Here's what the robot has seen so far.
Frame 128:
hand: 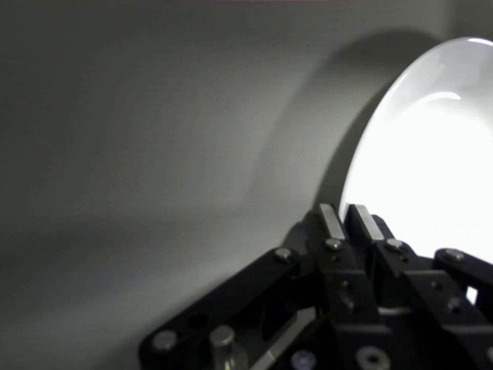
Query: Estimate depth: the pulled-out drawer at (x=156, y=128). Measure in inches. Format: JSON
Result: {"estimate_in": 5}
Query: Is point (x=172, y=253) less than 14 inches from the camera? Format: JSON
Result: {"estimate": true}
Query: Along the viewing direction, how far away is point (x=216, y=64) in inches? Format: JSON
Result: {"estimate_in": 5}
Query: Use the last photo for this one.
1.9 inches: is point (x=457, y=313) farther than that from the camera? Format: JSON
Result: {"estimate": true}
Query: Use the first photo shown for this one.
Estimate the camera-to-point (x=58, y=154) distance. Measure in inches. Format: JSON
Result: {"estimate_in": 5}
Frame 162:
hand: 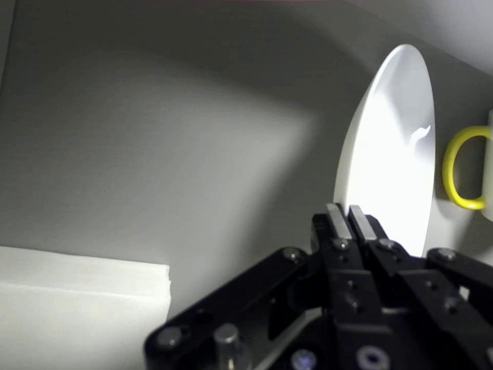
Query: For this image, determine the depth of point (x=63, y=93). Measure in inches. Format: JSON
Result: {"estimate_in": 9}
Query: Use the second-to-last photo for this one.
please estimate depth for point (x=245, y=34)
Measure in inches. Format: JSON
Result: {"estimate_in": 5}
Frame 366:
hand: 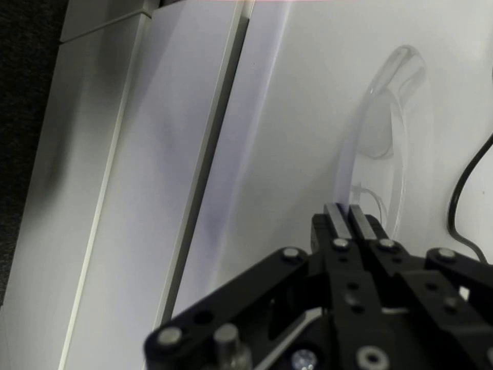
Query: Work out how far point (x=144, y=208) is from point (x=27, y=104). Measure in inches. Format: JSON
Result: {"estimate_in": 31}
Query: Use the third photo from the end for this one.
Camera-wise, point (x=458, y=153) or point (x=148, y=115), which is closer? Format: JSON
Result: {"estimate": "point (x=148, y=115)"}
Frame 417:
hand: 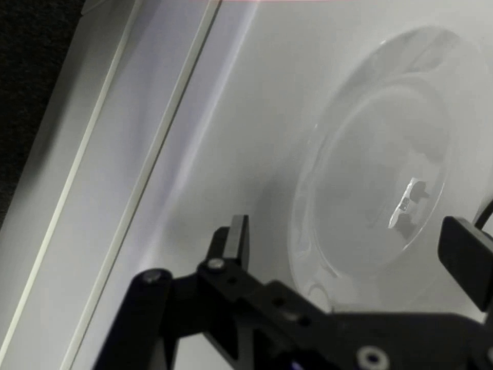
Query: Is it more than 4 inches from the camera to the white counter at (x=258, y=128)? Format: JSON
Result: {"estimate": true}
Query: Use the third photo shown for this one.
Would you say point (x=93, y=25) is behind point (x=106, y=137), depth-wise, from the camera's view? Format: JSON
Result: {"estimate": true}
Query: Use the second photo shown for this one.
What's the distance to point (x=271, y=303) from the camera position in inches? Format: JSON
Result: {"estimate_in": 4}
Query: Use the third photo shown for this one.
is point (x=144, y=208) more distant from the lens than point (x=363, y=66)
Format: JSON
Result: {"estimate": true}
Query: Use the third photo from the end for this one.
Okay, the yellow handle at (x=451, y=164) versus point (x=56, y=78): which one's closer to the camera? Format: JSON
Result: {"estimate": "point (x=56, y=78)"}
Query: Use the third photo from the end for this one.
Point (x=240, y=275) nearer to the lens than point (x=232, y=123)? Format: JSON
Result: {"estimate": true}
